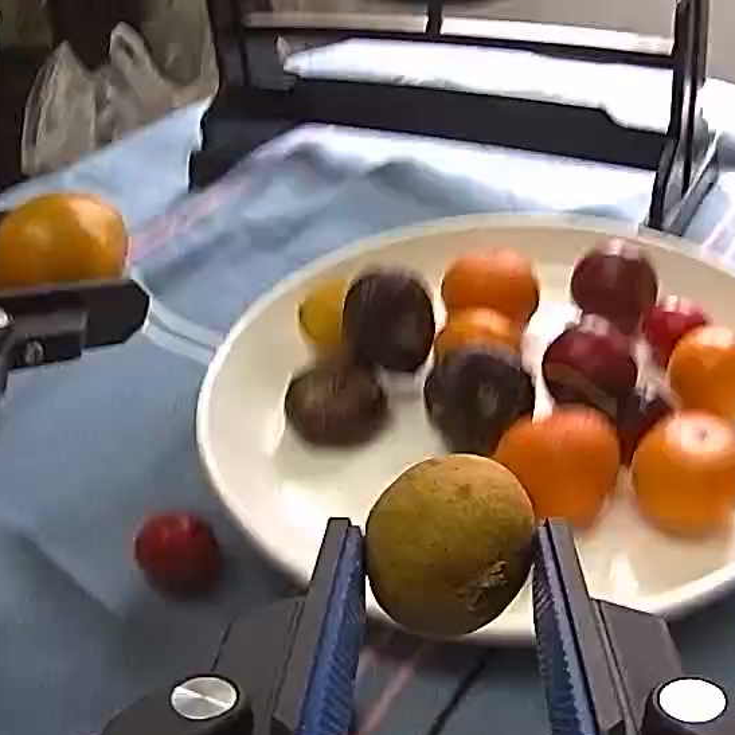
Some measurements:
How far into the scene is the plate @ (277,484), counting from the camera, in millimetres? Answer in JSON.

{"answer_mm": 311}

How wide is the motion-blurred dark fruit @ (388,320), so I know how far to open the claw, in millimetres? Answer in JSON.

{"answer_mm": 38}

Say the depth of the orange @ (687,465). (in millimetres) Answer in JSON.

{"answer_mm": 270}

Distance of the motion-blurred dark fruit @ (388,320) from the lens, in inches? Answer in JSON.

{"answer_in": 13.5}

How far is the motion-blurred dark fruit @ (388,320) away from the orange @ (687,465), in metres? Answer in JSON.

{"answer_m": 0.137}

